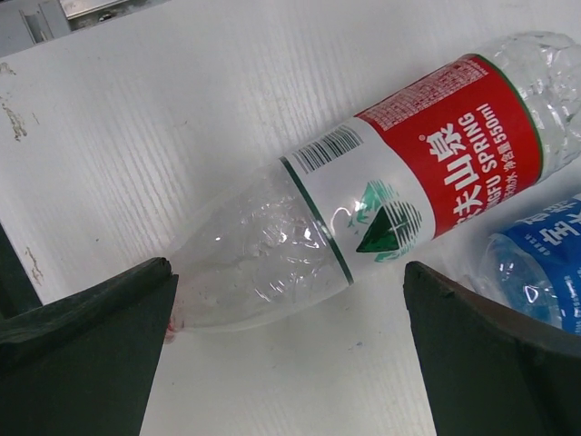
Query: To set a sponge in the opposite half of the image from the bottle seen at (x=493, y=122), should the robot put it in the right or left half?
Result: Left.
Query: If a printed copy of the photo were rotated by 180 degrees twice, where would the bottle seen at (x=493, y=122) be, left or right?
Result: Right.
